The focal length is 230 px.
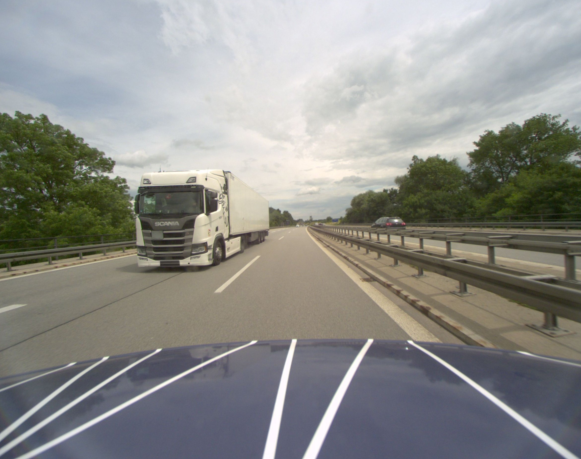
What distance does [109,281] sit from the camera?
720cm

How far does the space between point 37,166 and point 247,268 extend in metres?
25.9

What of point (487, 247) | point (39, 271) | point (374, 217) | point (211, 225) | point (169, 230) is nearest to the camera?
point (487, 247)

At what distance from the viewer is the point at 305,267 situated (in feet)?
28.2

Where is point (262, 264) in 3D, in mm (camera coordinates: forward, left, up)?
(9296, 1144, -1452)

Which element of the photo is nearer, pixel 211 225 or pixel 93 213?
pixel 211 225

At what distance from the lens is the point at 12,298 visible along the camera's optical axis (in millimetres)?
5689

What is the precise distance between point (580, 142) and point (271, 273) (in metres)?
75.5

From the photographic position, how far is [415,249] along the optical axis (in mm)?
8291

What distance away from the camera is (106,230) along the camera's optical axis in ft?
75.1

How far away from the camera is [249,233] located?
550 inches

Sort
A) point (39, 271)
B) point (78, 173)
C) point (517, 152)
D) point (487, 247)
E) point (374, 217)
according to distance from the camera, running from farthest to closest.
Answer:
point (374, 217) → point (517, 152) → point (78, 173) → point (39, 271) → point (487, 247)

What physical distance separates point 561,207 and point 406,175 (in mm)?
41864

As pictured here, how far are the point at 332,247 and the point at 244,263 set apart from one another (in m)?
5.74

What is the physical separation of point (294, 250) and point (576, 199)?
28.0 metres

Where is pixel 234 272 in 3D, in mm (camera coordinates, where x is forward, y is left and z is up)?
(8018, 1978, -1523)

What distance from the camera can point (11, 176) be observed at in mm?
19623

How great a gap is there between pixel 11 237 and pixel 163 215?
24.4 meters

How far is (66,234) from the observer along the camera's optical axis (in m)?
21.5

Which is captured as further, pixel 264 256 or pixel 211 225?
pixel 264 256

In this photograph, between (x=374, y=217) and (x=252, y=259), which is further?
(x=374, y=217)

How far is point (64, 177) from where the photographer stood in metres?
23.8

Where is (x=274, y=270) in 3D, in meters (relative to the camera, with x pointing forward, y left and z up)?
(8.17, 0.58, -1.49)
